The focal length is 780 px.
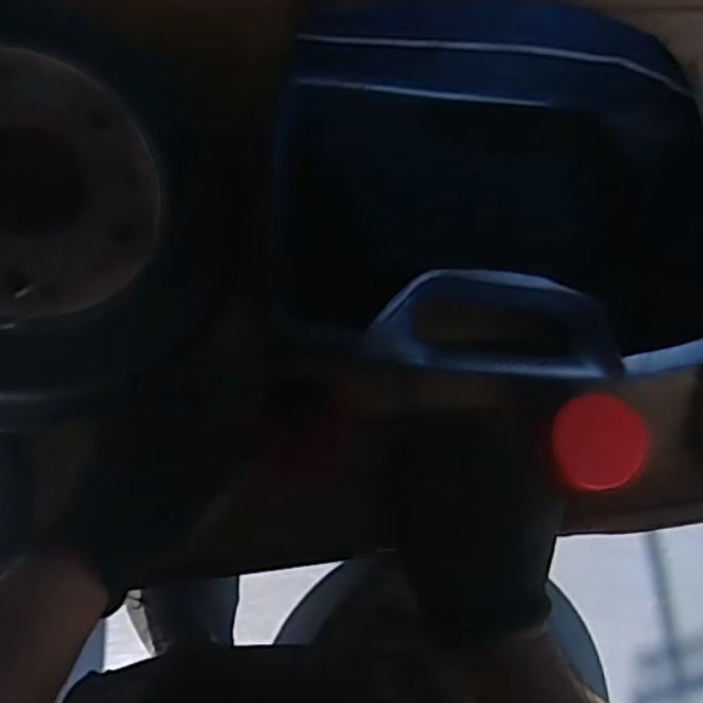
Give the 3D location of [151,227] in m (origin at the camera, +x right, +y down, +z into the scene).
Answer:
(-0.120, -0.073, 0.469)

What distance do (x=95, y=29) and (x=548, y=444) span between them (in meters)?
0.397

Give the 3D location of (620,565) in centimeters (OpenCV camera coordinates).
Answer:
(49.2, 39.3, 140.6)

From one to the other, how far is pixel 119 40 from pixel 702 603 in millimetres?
1460

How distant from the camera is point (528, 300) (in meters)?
0.474

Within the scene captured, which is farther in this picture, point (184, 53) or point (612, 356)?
point (184, 53)

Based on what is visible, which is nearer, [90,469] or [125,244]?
[90,469]

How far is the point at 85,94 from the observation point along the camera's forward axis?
1.492ft

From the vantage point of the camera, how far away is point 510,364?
0.504 metres

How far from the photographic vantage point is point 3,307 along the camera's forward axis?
418 millimetres

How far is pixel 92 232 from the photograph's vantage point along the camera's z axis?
450mm

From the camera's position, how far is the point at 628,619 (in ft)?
4.596

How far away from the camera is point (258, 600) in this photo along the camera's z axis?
1.292 m

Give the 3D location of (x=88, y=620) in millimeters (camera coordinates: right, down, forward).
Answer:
(-124, 127, 353)

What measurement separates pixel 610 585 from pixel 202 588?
0.743 meters

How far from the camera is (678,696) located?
1424 mm

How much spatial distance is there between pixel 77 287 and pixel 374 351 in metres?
0.174

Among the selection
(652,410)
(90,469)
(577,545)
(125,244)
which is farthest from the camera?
(577,545)

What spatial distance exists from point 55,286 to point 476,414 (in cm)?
27.3

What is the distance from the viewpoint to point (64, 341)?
0.432 m

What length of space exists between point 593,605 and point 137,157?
1.226m

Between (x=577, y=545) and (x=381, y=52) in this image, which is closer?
(x=381, y=52)

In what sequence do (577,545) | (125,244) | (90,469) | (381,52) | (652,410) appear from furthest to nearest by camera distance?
(577,545) > (652,410) > (381,52) > (125,244) > (90,469)
